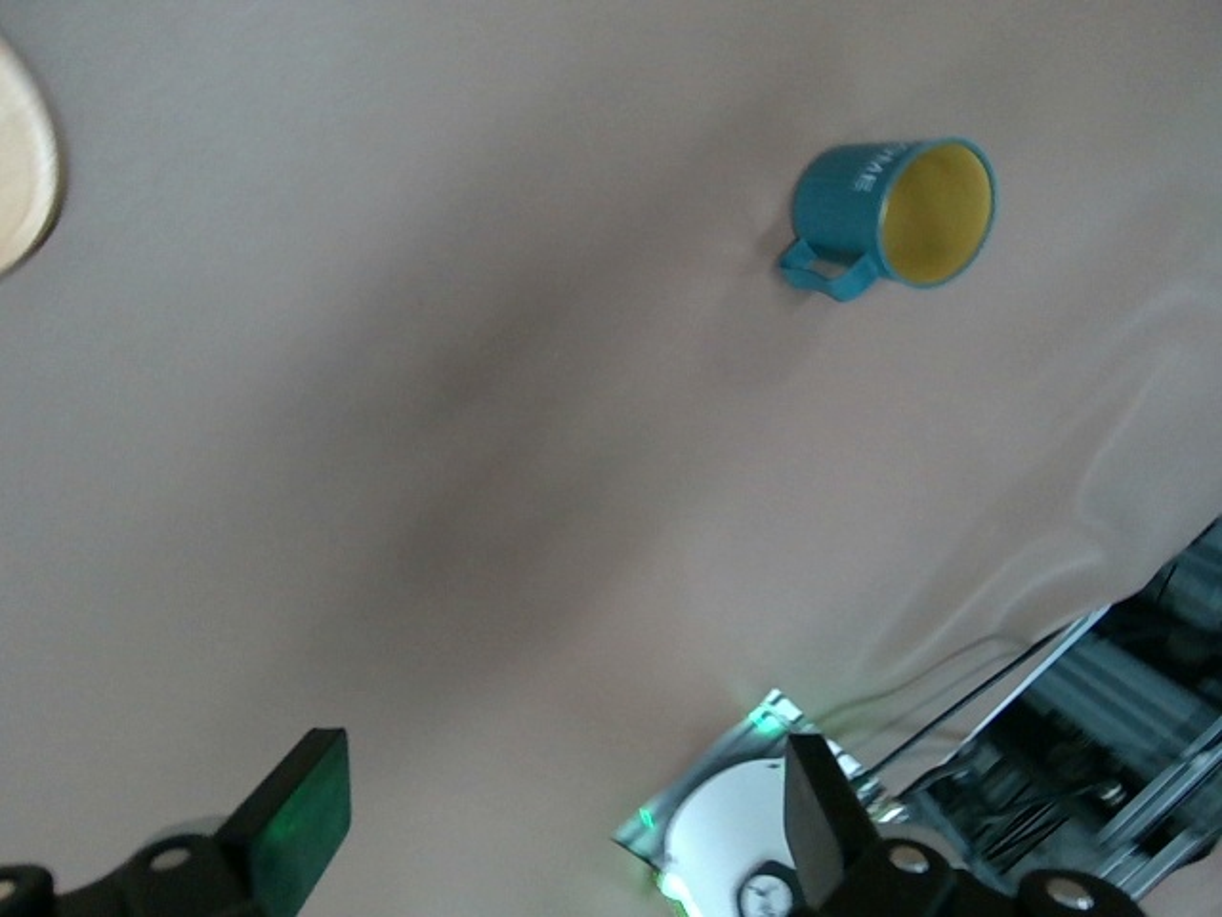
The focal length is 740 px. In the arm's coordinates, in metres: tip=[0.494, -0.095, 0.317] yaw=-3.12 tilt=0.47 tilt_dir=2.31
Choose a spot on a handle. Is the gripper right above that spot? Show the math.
Handle: pixel (850, 285)
Going straight down, the gripper lands at: (427, 360)
Error right in the image ≈ 0.239 m
Error up in the image ≈ 0.037 m
Image right, in the arm's axes = (cos(yaw), sin(yaw)) = (cos(-3.12), sin(-3.12)) = (-1.000, -0.022)
Image up, in the arm's axes = (-sin(yaw), cos(yaw)) = (0.022, -1.000)
Move = error right × image right + error up × image up = 0.239 × (-1.000, -0.022) + 0.037 × (0.022, -1.000) = (-0.238, -0.042) m
Goal = tip + move = (0.494, -0.095) + (-0.238, -0.042) = (0.256, -0.137) m
Distance to move = √((-0.238)² + (-0.042)²) = 0.242 m
Lined up (within 0.02 m)? 0.242 ≥ 0.02, so no
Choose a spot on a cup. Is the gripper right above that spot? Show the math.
Cup: pixel (936, 205)
Going straight down, the gripper lands at: (427, 360)
Error right in the image ≈ 0.307 m
Error up in the image ≈ 0.077 m
Image right, in the arm's axes = (cos(yaw), sin(yaw)) = (cos(-3.12), sin(-3.12)) = (-1.000, -0.022)
Image up, in the arm's axes = (-sin(yaw), cos(yaw)) = (0.022, -1.000)
Move = error right × image right + error up × image up = 0.307 × (-1.000, -0.022) + 0.077 × (0.022, -1.000) = (-0.305, -0.084) m
Goal = tip + move = (0.494, -0.095) + (-0.305, -0.084) = (0.189, -0.179) m
Distance to move = √((-0.305)² + (-0.084)²) = 0.316 m
Lined up (within 0.02 m)? 0.316 ≥ 0.02, so no
